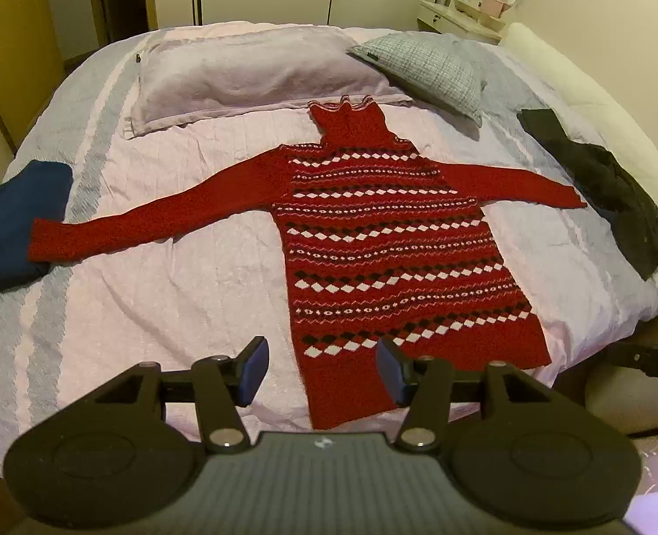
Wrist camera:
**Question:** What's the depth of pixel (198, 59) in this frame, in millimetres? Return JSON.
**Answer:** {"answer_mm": 674}

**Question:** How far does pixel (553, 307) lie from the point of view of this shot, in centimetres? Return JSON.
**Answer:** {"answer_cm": 51.4}

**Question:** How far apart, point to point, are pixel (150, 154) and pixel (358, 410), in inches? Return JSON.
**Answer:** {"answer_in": 24.9}

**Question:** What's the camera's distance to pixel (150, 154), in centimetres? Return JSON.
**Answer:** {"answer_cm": 60.2}

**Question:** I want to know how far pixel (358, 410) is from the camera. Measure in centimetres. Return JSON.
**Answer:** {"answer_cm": 37.9}

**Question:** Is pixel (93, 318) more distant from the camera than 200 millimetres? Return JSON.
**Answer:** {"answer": true}

